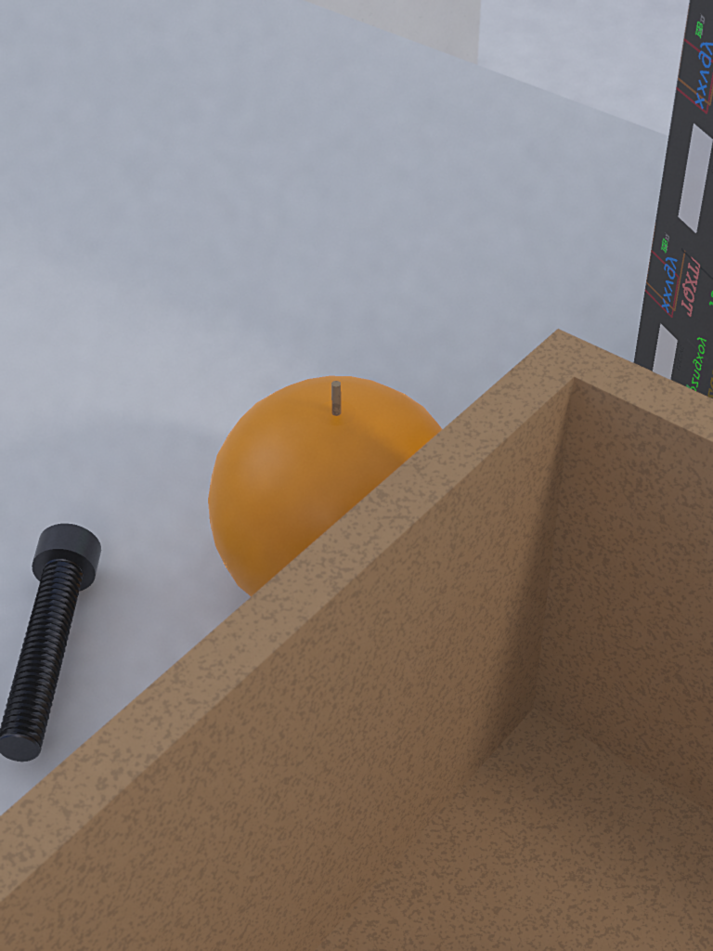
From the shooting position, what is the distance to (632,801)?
407mm

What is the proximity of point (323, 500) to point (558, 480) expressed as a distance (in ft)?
0.23

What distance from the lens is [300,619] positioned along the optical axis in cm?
29.7

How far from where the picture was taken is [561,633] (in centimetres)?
40.4

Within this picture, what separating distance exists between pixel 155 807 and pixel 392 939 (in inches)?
4.69

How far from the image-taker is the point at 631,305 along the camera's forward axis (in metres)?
0.57

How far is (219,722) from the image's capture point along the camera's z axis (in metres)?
0.29

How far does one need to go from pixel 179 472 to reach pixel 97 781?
239 mm

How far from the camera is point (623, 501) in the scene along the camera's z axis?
0.36 metres

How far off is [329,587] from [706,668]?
11.7cm

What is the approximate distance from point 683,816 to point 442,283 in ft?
0.79

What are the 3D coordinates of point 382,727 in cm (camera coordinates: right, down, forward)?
(0.6, 5.6, 34.9)

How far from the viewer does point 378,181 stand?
627 mm

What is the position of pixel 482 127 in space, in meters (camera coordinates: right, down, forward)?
(0.053, -0.145, 0.657)

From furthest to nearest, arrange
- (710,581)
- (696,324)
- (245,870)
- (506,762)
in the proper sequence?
(696,324)
(506,762)
(710,581)
(245,870)

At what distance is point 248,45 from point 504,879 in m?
0.44

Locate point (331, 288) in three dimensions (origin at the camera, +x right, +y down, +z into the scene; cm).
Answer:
(-0.9, -6.8, 57.5)

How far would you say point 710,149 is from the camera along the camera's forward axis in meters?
0.42

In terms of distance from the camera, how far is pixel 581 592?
0.39 meters

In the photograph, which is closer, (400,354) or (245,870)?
(245,870)

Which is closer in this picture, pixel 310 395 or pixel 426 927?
pixel 426 927

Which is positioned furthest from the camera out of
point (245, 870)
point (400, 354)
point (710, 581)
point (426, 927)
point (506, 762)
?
point (400, 354)

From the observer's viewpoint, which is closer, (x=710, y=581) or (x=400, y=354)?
(x=710, y=581)
